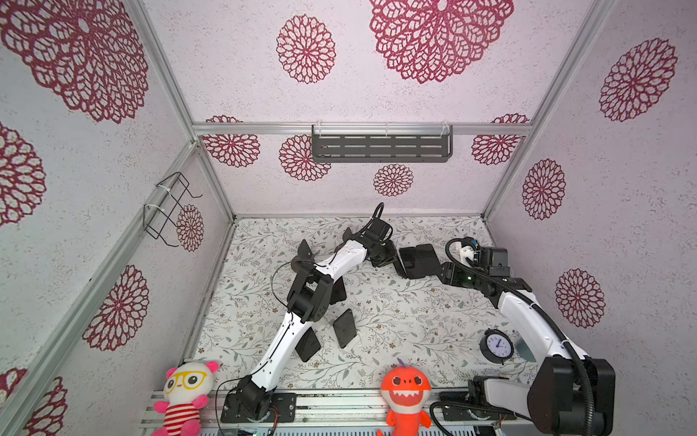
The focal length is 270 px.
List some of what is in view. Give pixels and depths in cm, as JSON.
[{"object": "phone on back-left stand", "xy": [423, 257], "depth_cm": 111.8}, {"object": "pink striped plush toy", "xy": [186, 387], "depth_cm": 72.2}, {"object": "red shark plush toy", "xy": [406, 391], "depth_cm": 70.4}, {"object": "front-right phone on white stand", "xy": [345, 329], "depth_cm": 92.4}, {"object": "black alarm clock", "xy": [494, 345], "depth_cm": 84.0}]
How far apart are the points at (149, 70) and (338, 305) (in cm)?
91.0
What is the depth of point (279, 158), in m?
1.06
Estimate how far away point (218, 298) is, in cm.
98.0
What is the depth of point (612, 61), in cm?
69.0
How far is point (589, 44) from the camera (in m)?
0.75
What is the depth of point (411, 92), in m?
0.88
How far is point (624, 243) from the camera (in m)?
0.67
